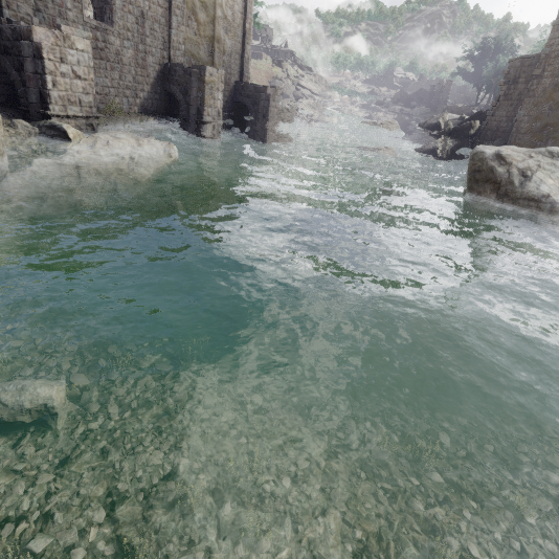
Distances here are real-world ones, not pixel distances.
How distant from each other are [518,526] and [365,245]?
8228 mm

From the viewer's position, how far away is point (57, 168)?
9430 millimetres

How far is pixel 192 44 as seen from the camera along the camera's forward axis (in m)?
21.6

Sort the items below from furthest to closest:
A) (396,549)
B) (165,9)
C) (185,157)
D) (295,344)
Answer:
(165,9) > (185,157) > (295,344) > (396,549)

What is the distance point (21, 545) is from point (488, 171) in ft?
44.7

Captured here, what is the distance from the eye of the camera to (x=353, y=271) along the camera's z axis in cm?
947

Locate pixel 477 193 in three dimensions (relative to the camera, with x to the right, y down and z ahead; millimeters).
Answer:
(6744, -2986, 11574)

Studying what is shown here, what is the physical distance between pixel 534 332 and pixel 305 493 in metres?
6.55

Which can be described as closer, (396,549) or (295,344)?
(396,549)

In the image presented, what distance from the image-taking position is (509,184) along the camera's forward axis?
35.8ft

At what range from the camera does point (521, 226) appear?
10878 mm

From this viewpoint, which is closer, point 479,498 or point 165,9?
point 479,498

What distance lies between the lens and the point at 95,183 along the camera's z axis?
375 inches

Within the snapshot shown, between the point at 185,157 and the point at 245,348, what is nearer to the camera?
the point at 245,348

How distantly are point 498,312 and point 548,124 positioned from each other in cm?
2319

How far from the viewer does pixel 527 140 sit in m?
25.1

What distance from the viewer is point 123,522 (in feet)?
11.3

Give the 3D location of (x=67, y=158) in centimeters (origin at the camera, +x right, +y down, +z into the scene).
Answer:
(-669, -382, 1006)

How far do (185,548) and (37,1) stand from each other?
63.5 feet

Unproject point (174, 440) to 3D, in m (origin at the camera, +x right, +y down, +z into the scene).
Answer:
(-1.33, 2.00, 4.28)

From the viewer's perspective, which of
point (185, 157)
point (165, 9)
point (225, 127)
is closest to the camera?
point (185, 157)

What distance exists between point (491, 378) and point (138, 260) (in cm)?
752

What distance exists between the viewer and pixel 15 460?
12.0 feet
